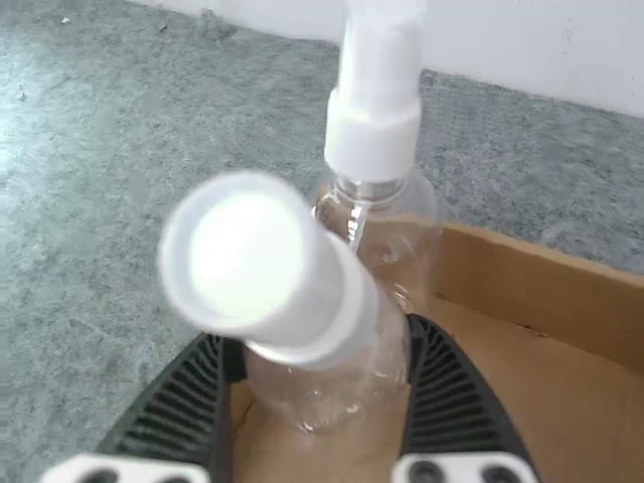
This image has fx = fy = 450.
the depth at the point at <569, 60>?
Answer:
11.0 in
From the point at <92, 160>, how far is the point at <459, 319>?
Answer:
10.0 in
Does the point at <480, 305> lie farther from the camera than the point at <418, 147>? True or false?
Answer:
False
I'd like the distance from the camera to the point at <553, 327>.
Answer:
7.5 in
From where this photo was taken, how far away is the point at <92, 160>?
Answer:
11.9 in
